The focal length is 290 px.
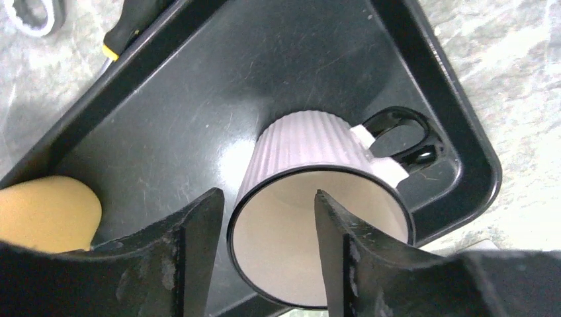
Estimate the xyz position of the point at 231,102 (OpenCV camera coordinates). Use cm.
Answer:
(-3.5, -4.1, 20.5)

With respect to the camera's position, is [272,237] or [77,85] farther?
[77,85]

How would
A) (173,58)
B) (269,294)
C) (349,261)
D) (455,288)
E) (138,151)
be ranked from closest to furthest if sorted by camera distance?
(455,288)
(349,261)
(269,294)
(173,58)
(138,151)

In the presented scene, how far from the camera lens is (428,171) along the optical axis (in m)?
0.223

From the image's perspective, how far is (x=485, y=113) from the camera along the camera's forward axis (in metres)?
0.202

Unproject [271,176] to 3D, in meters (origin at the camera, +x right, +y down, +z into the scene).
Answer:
(-0.004, 0.007, 0.125)

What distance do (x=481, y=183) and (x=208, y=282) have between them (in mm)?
202

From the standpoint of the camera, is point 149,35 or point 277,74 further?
point 277,74

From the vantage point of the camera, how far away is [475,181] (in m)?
0.212

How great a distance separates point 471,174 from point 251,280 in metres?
0.180

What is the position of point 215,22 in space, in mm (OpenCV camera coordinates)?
(-41, -89, 183)

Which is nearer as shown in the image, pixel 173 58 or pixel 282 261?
pixel 282 261

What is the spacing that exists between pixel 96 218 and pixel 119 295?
22.3 cm

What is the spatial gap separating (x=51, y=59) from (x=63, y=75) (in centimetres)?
1.2

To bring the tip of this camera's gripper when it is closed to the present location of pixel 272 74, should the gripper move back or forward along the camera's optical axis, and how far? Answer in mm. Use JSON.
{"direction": "forward", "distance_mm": 46}

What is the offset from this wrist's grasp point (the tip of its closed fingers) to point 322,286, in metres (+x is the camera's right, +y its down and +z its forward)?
(0.029, 0.051, 0.006)

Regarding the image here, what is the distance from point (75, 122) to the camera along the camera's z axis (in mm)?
193

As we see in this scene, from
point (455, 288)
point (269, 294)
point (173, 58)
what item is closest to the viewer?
point (455, 288)

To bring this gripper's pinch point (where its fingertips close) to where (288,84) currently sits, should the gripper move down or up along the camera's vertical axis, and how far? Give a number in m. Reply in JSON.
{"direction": "up", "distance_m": 0.070}

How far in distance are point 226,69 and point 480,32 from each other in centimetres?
16.6

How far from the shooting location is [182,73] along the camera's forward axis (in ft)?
0.648

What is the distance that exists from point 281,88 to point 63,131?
152mm

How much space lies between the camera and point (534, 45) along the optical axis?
18.2 centimetres

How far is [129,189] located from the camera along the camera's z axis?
24.0 cm

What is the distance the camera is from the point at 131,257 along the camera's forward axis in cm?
6.0

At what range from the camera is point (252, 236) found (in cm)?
14.7

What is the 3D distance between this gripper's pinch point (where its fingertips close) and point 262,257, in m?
0.034
